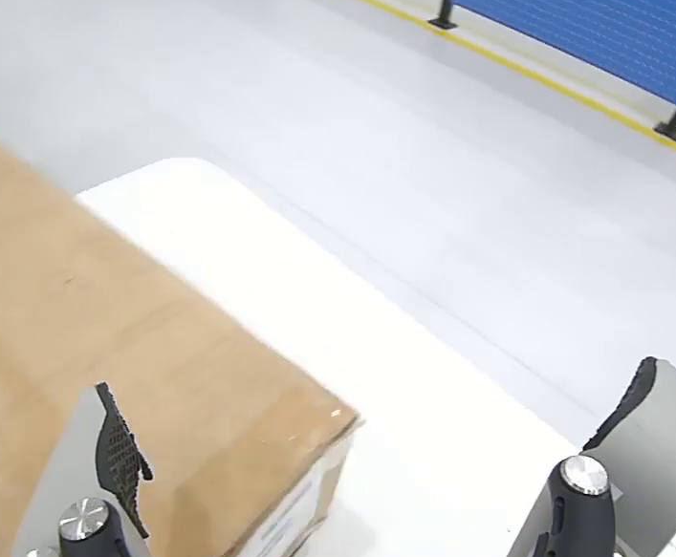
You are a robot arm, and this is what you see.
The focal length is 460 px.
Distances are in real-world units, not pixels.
Q1. The spot at pixel <116, 298> from the spot at pixel <600, 10>, distance?
A1. around 2.83 meters

Q2. I'd like the distance from the camera to the spot at pixel <540, 124>.
A2. around 2.17 meters

Q3. Camera-to-spot at pixel <116, 298> range?
A3. around 0.24 meters

Q4. Along the viewing direction, how far away is the spot at pixel <158, 85>?
A4. around 2.07 meters

Q5. Say the depth of the spot at pixel <163, 185>.
A5. around 0.55 meters

Q6. Could you estimate how far the spot at pixel <197, 94> is from the camera?
A6. around 2.05 meters

Q7. How much farther away does the spot at pixel <600, 10> sit than the spot at pixel <258, 437>?
A7. around 2.11 meters

